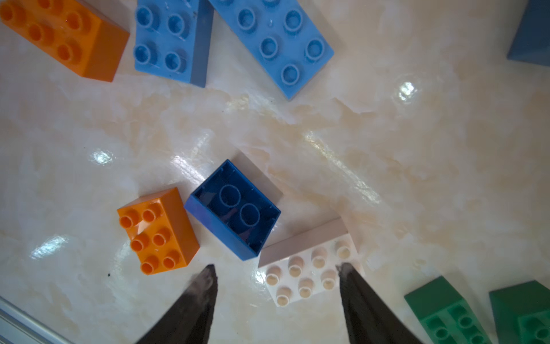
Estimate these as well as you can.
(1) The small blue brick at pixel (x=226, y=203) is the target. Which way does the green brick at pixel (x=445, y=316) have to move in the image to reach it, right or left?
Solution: Left.
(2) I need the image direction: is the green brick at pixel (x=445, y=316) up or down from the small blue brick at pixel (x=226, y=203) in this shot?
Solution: Down.
